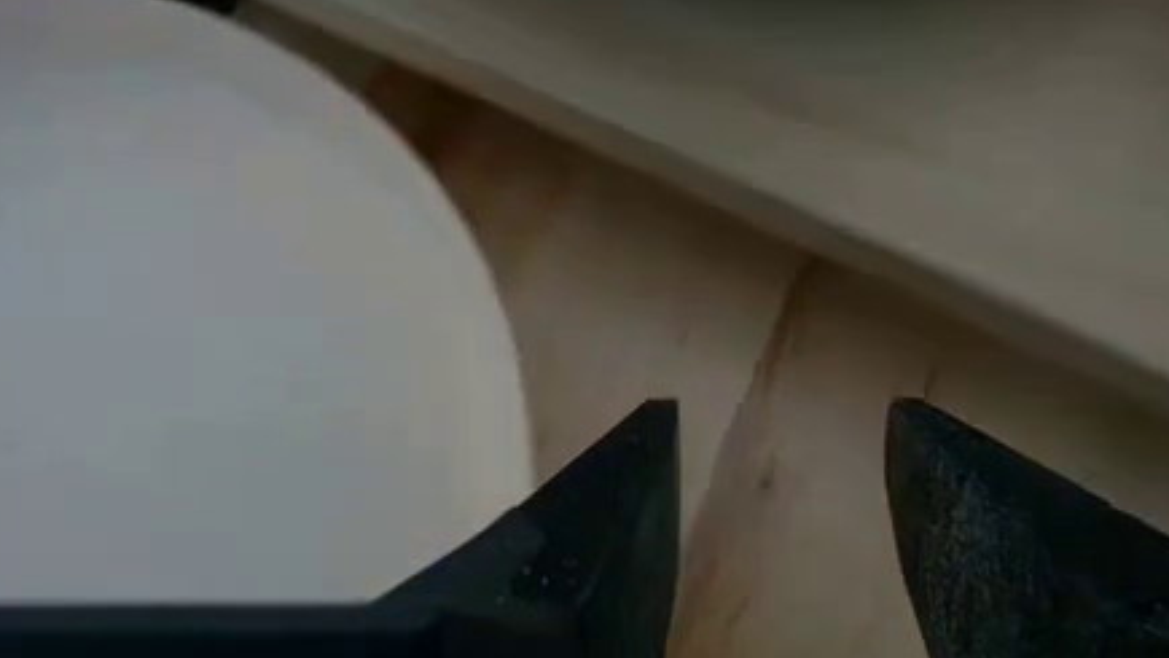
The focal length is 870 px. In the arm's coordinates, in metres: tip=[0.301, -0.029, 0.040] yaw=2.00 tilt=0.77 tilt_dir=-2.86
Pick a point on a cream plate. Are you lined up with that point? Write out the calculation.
Cream plate: pixel (119, 286)
Spot straight below the gripper: (742, 500)
Error right in the picture ≈ -0.105 m
Error up in the picture ≈ 0.033 m
Picture right, in the arm's axes = (cos(yaw), sin(yaw)) = (cos(2.00), sin(2.00)) = (-0.416, 0.909)
Picture up, in the arm's axes = (-sin(yaw), cos(yaw)) = (-0.909, -0.416)
Move = error right * picture right + error up * picture up = -0.105 * (-0.416, 0.909) + 0.033 * (-0.909, -0.416) = (0.014, -0.109) m
Target = tip + move = (0.301, -0.029) + (0.014, -0.109) = (0.315, -0.138) m
Length of the move = sqrt(0.014^2 + (-0.109)^2) = 0.110 m
Lined up (within 0.02 m)? 0.110 >= 0.02, so no
